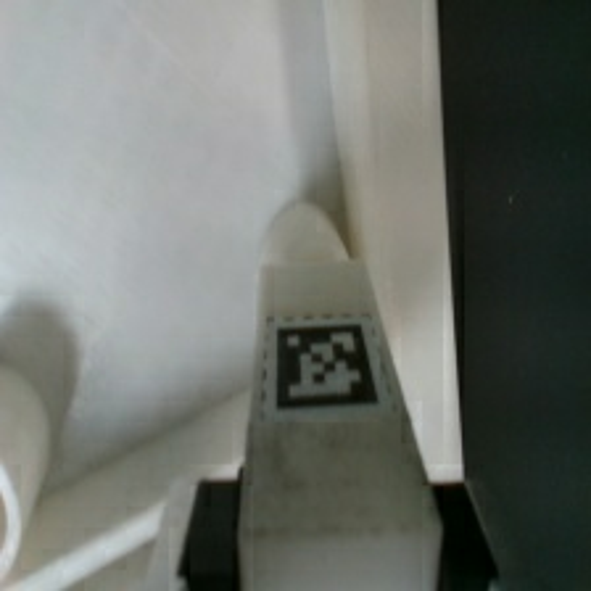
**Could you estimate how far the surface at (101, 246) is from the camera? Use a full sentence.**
The distance from the camera to the surface at (101, 246) comes out to 0.145 meters.

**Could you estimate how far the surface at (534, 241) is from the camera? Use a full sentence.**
The distance from the camera to the surface at (534, 241) comes out to 0.170 meters.

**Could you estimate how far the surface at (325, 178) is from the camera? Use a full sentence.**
The distance from the camera to the surface at (325, 178) comes out to 0.151 meters.

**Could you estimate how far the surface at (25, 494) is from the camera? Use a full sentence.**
The distance from the camera to the surface at (25, 494) comes out to 0.144 meters.

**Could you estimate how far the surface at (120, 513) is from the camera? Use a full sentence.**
The distance from the camera to the surface at (120, 513) comes out to 0.150 meters.

